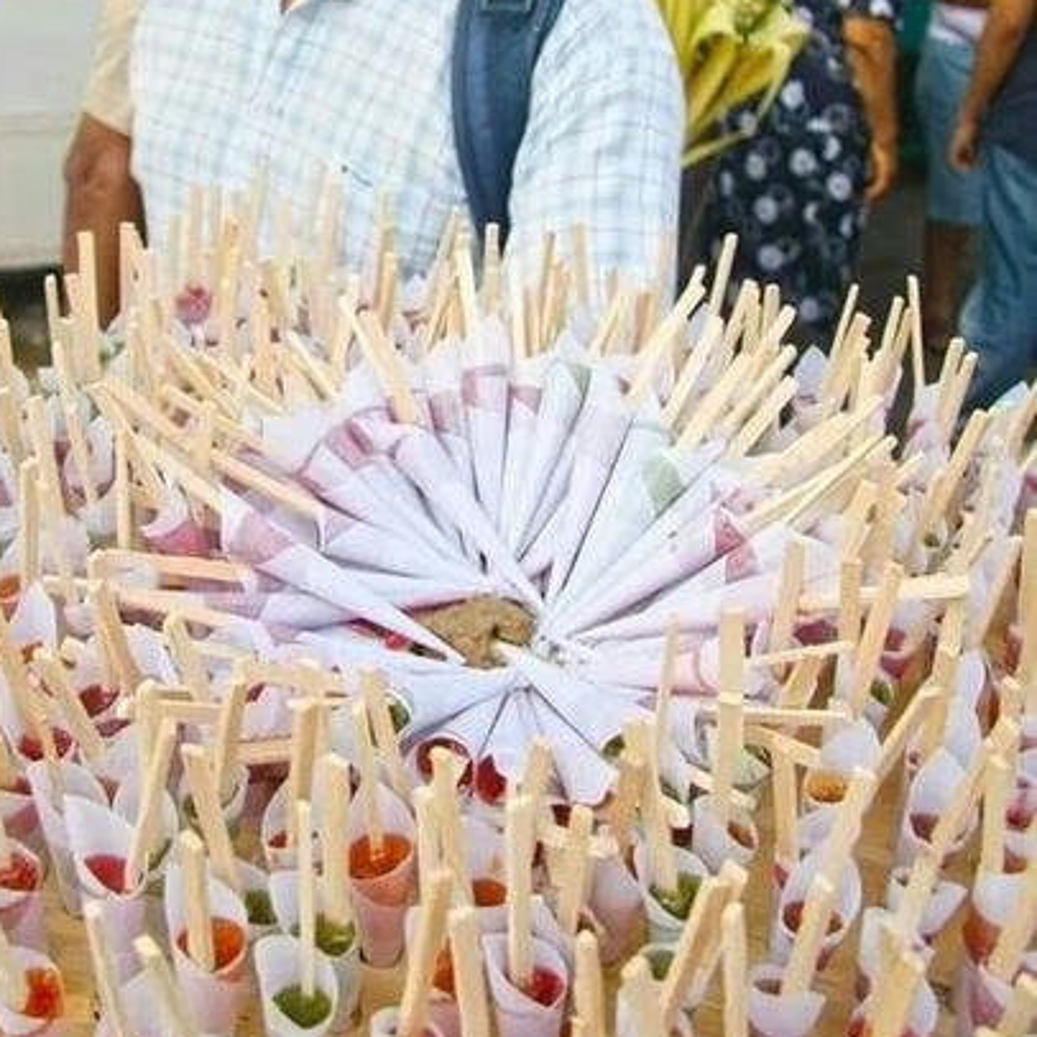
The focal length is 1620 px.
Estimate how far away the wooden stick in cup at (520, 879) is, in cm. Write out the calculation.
Opposite edges: (520, 792), (519, 988)
Actual span ≈ 9.2 cm
Span in the image = √((520 - 519)² + (988 - 792)²) = 196 px
Depth = focal length × actual span / span in the image = 1620 × 9.2 / 196 = 76.0 cm
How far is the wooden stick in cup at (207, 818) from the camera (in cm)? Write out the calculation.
Opposite edges: (191, 744), (227, 881)
Actual span ≈ 7.1 cm
Span in the image = √((227 - 191)² + (881 - 744)²) = 142 px
Depth = focal length × actual span / span in the image = 1620 × 7.1 / 142 = 81.0 cm
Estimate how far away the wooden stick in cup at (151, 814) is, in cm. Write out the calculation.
Opposite edges: (166, 716), (137, 889)
Actual span ≈ 9.0 cm
Span in the image = √((166 - 137)² + (889 - 716)²) = 175 px
Depth = focal length × actual span / span in the image = 1620 × 9.0 / 175 = 83.3 cm
